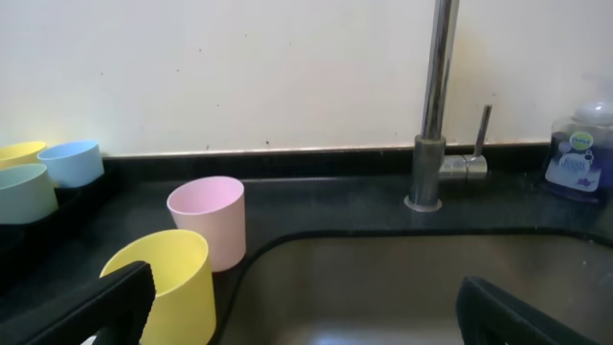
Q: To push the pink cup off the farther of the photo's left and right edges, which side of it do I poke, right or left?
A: left
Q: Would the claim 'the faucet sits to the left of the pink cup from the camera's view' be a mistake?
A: yes
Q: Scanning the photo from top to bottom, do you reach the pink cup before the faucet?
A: no
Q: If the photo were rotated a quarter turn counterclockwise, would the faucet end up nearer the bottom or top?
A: top
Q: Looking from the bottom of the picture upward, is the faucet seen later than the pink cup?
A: yes
